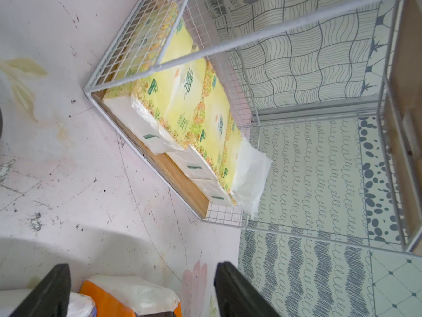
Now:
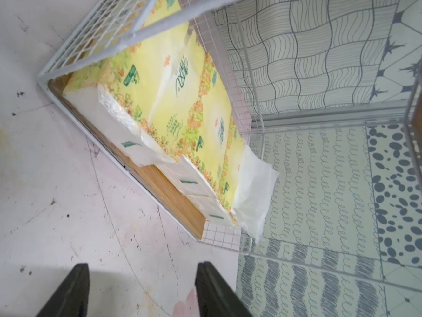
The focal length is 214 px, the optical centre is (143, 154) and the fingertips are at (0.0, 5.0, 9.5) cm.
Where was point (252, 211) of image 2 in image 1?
[248, 193]
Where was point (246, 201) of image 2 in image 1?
[243, 184]
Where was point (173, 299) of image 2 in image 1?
[182, 267]
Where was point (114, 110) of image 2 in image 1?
[141, 111]
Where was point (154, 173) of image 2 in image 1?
[166, 160]
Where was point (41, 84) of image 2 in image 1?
[87, 94]
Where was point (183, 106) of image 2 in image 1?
[189, 106]
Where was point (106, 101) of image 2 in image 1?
[136, 105]
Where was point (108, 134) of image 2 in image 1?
[133, 129]
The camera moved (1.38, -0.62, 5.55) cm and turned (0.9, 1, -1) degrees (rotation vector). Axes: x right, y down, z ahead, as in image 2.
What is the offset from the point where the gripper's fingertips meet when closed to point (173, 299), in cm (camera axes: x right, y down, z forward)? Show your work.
In image 1: (182, 267)
Lens distortion: small
Corrected for the turn = (182, 267) rotated by (-0.9, -1, 1) degrees = (176, 272)
Parallax in y = 272 - 299 = -27 px
Pixels from centre = 272 - 154 = 118 px
Depth = (focal length * move down - pixels from centre * move ahead) / parallax = (214 * (-0.62) - 118 * 5.55) / (-27) = (-132.68 - 654.9) / (-27) = -787.58 / (-27) = 29.2 cm
Right of the camera ~ 4.2 cm
Down from the camera ~ 18.7 cm
Offset = (right, down, depth) - fingertips = (4.2, 18.7, 29.2) - (0.0, 5.0, 9.5) = (4.2, 13.7, 19.7) cm
If I closed now, would that point be between the fingertips? no
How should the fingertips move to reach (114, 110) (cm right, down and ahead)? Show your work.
In image 1: (141, 111)
Lens distortion: small
Corrected for the turn = (141, 111) rotated by (-0.9, -1, 1) degrees = (138, 114)
Parallax in x = 138 - 114 = 24 px
Pixels from centre = 138 - 143 = -5 px
Depth = (focal length * move right - pixels from centre * move ahead) / parallax = (214 * 1.38 - (-5) * 5.55) / 24 = (295.32 - (-27.75)) / 24 = 323.07 / 24 = 13.5 cm
Right of the camera ~ -1.8 cm
Down from the camera ~ -2.6 cm
Offset = (right, down, depth) - fingertips = (-1.8, -2.6, 13.5) - (0.0, 5.0, 9.5) = (-1.8, -7.6, 4.0) cm
If I closed now, would that point be between the fingertips? no
